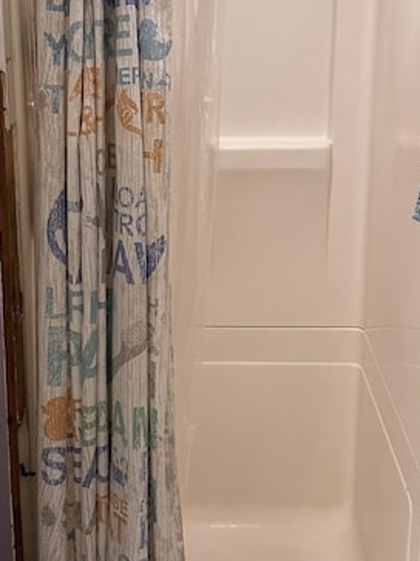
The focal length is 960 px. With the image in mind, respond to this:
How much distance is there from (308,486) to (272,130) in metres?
1.01

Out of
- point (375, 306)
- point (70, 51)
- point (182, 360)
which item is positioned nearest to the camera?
point (70, 51)

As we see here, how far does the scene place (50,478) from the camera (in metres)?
1.82

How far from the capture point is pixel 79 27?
1.61 meters

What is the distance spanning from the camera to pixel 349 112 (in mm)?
2522

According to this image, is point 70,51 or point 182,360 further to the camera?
point 182,360

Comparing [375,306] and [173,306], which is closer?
[173,306]

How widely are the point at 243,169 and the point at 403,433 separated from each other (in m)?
0.85

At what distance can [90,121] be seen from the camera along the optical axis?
1.65 meters

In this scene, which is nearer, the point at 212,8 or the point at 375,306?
the point at 212,8

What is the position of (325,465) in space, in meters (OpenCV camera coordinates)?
(0.32, 0.52, 2.76)

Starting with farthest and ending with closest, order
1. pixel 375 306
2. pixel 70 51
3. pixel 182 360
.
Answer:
1. pixel 375 306
2. pixel 182 360
3. pixel 70 51

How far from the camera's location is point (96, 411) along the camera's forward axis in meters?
1.79

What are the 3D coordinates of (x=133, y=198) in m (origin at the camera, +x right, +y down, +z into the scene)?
(-0.14, -0.15, 1.69)

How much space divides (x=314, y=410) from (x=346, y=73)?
36.8 inches

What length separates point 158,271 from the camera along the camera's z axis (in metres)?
1.73

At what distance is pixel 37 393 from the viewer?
5.94ft

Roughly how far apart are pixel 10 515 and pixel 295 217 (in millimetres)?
1161

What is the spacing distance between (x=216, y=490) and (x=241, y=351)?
41 centimetres

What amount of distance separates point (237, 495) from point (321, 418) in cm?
33

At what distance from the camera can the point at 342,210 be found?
2.60 metres

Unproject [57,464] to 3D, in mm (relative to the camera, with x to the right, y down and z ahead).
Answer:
(-286, 343, 1817)

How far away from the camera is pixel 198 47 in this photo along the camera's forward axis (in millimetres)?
1740
